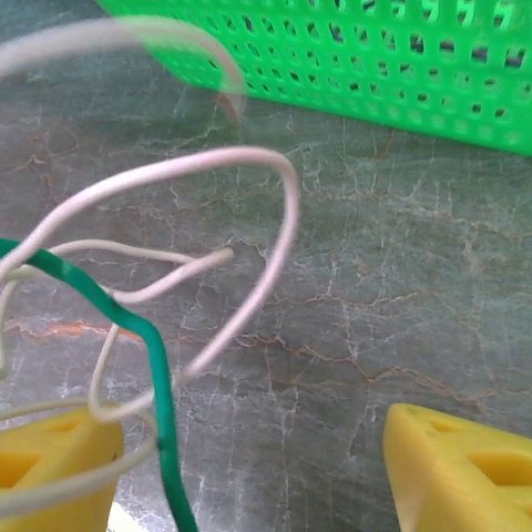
(1) State the lateral offset of the green plastic basket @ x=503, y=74 with respect to the gripper tips. Don't use digits.
Solution: right: fifty-nine millimetres
(2) After going 93 millimetres forward, am I still short of the green plastic basket? Return a boolean.
Solution: false
(3) wrist view, how much up or down to line the jaws with the green plastic basket? Don't use digits.
Solution: up: sixty-eight millimetres
